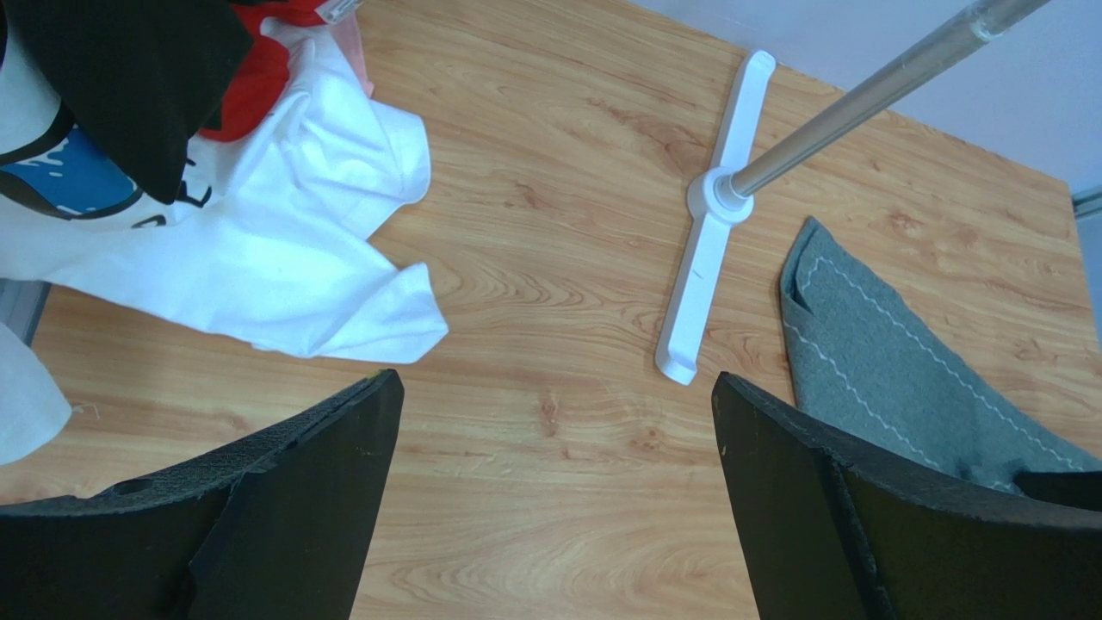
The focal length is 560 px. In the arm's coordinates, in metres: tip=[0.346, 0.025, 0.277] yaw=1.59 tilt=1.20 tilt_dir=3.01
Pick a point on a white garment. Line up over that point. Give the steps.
White garment: at (36, 410)
Spot straight below the gripper: (418, 446)
Offset right in the image ~ -0.164 m
Offset up in the image ~ 0.001 m
Image right, in the arm's axes = (cos(yaw), sin(yaw)) = (cos(1.59), sin(1.59)) = (-0.019, 1.000)
Image up, in the arm's axes = (-sin(yaw), cos(yaw)) = (-1.000, -0.019)
Move = offset right * image right + offset up * image up = -0.164 * (-0.019, 1.000) + 0.001 * (-1.000, -0.019) = (0.002, -0.164) m
Goal = tip + move = (0.346, 0.025) + (0.002, -0.164) = (0.348, -0.139) m
Distance to move = sqrt(0.002**2 + (-0.164)**2) = 0.164 m
Lined up to begin with (within 0.02 m)? 0.164 >= 0.02, so no
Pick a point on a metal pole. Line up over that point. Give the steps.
Metal pole: at (882, 93)
Spot straight below the gripper: (418, 446)
Offset right in the image ~ 0.247 m
Offset up in the image ~ 0.216 m
Image right, in the arm's axes = (cos(yaw), sin(yaw)) = (cos(1.59), sin(1.59)) = (-0.019, 1.000)
Image up, in the arm's axes = (-sin(yaw), cos(yaw)) = (-1.000, -0.019)
Move = offset right * image right + offset up * image up = 0.247 * (-0.019, 1.000) + 0.216 * (-1.000, -0.019) = (-0.221, 0.243) m
Goal = tip + move = (0.346, 0.025) + (-0.221, 0.243) = (0.125, 0.268) m
Distance to move = sqrt((-0.221)**2 + 0.243**2) = 0.328 m
Lined up to begin with (within 0.02 m)? 0.328 >= 0.02, so no
